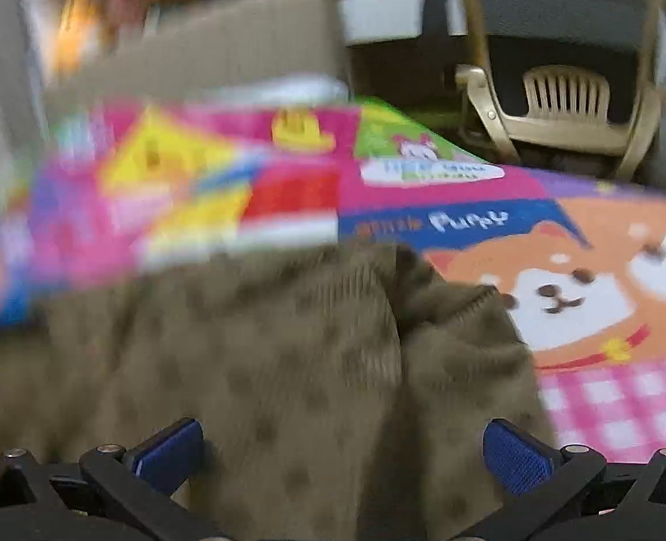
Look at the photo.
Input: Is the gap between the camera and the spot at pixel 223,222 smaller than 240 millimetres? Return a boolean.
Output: false
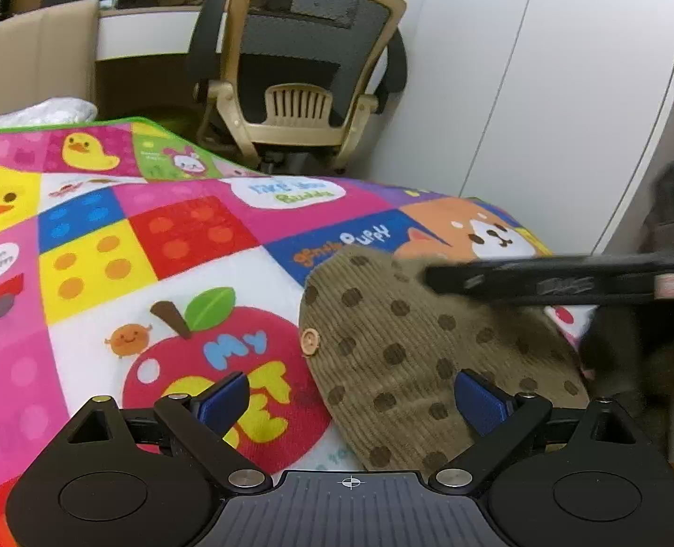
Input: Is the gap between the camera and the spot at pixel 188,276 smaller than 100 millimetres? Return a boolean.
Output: false
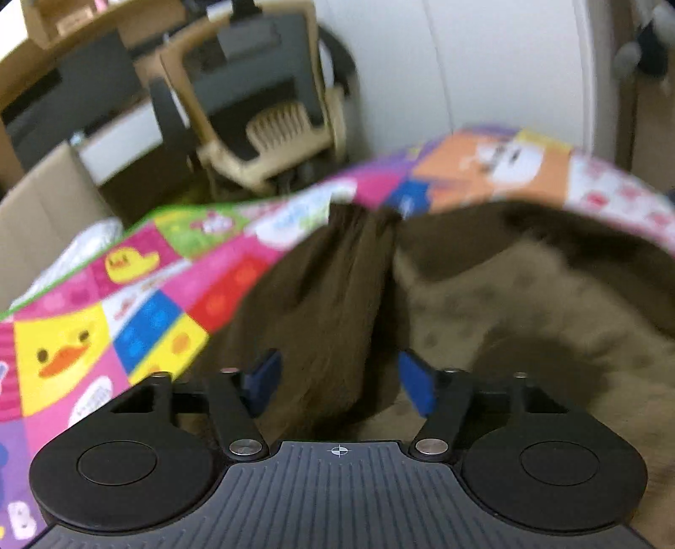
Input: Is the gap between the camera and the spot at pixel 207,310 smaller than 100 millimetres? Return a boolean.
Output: false
